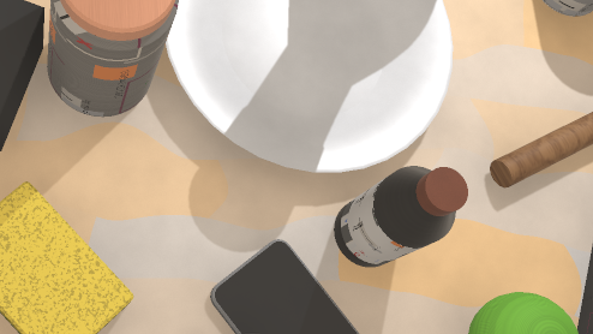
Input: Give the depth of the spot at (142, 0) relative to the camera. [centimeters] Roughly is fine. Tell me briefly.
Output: The spot at (142, 0) sits about 49 centimeters away.
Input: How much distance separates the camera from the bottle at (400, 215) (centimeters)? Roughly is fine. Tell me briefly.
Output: 55 centimeters or so.
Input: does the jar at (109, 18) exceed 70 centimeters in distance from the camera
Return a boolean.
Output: false
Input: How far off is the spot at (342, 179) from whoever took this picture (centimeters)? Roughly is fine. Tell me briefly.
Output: The camera is 66 centimeters from the spot at (342, 179).
